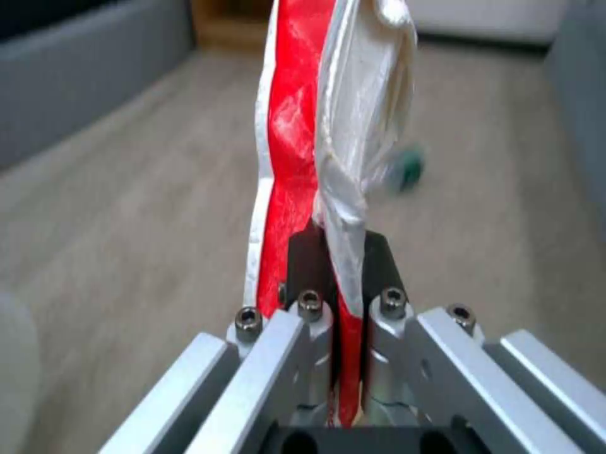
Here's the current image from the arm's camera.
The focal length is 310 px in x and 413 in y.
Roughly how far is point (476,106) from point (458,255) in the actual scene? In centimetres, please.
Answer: roughly 53.8 cm
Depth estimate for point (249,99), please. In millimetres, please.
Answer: roughly 967 mm
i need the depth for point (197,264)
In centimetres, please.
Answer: roughly 55.3 cm
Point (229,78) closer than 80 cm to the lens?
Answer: no
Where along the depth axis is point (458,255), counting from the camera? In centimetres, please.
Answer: roughly 56.5 cm
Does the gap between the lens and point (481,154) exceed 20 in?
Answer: yes
